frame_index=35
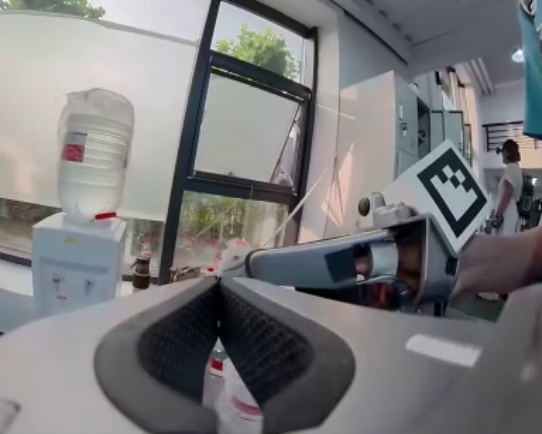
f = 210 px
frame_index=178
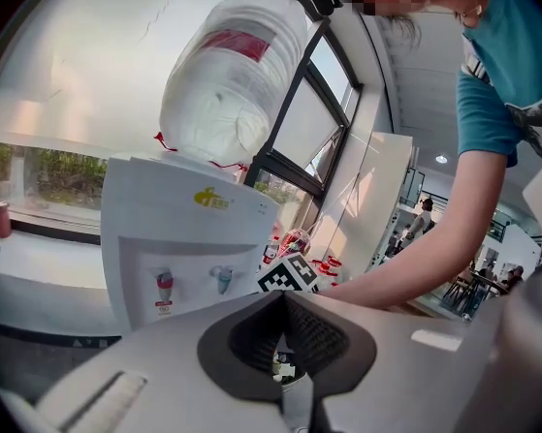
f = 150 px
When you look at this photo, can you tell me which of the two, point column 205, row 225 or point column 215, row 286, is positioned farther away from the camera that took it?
Point column 215, row 286 is deeper.
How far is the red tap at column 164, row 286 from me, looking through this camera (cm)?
Somewhere near 18.5 centimetres.
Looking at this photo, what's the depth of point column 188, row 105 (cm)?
It's 18.9 centimetres away.
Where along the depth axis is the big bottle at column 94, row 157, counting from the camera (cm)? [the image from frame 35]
The depth is 50.1 centimetres.
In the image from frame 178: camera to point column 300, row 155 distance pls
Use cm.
I'd estimate 118.1 centimetres.
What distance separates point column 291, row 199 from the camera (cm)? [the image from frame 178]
I'd estimate 149.6 centimetres.
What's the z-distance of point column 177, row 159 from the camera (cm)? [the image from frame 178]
Roughly 22.8 centimetres from the viewpoint.
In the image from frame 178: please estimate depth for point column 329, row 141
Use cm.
About 140.0 centimetres from the camera.
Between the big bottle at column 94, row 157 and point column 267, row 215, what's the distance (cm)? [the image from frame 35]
Estimated: 138.5 centimetres.
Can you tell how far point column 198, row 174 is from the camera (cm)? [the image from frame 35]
Maybe 119.7 centimetres.
